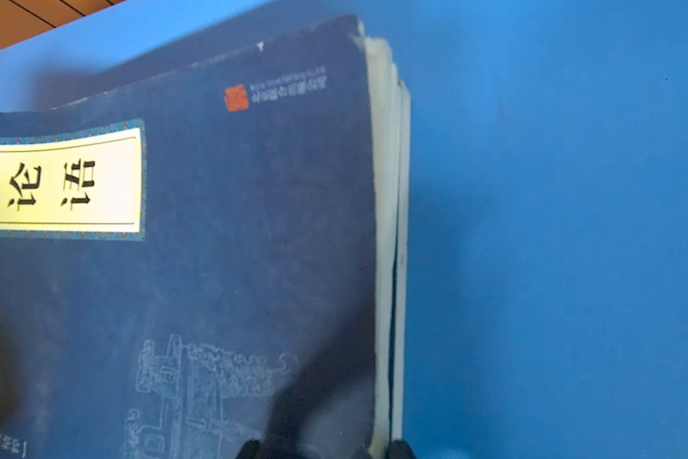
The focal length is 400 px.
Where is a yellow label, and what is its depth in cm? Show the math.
Pixel: (69, 185)
Edges: (49, 142), (49, 231)
Span in pixels = 231 − 142 = 89 px
True span ≈ 2.9 cm
Depth = focal length × true span ÷ span in pixels = 400 × 2.9 ÷ 89 = 13.0 cm
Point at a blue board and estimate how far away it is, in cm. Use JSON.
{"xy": [650, 48], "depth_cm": 9.5}
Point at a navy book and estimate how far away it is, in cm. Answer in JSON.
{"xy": [164, 232], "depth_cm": 11.4}
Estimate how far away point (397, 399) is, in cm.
10.4
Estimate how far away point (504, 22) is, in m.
0.110
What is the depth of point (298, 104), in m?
0.094
